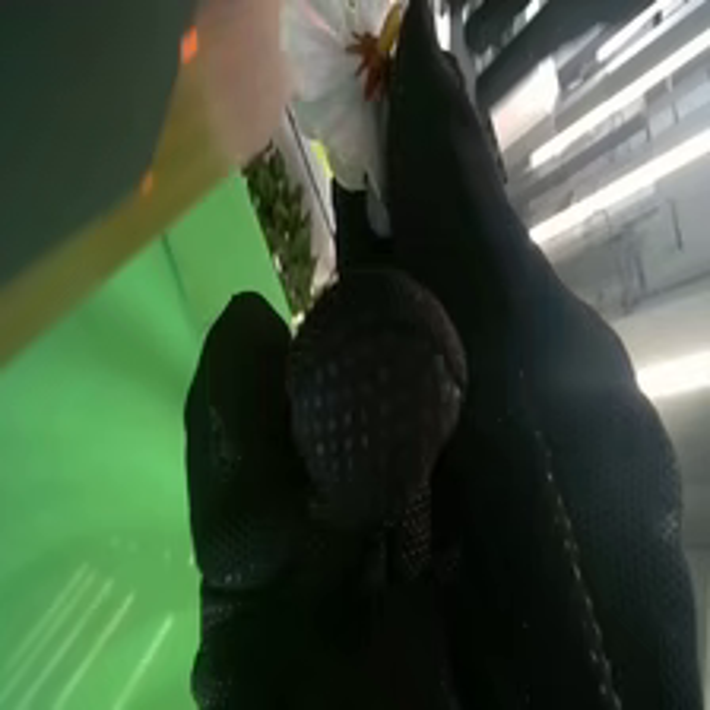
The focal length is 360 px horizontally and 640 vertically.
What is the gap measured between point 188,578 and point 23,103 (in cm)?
99.5

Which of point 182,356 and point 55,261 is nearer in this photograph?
point 55,261

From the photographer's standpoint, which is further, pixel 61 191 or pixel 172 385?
pixel 172 385

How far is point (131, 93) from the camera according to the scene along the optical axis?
9.02 inches

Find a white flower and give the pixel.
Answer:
(328,103)

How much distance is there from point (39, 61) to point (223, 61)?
0.519 feet

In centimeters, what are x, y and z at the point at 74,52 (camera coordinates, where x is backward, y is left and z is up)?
(-17.2, 13.8, 8.2)

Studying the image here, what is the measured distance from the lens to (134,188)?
323 mm

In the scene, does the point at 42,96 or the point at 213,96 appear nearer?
the point at 42,96

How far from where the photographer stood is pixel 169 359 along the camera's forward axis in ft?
3.478

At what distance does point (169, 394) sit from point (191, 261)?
23.7 cm

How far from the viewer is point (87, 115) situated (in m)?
0.208

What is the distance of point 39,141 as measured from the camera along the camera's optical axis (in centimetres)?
19.0

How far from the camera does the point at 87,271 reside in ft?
1.170

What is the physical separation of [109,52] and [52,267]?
16.4cm

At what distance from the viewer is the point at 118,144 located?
0.254m

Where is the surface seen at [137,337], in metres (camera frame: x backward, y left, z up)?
(-1.005, 0.623, 0.023)

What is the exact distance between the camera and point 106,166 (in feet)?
0.850
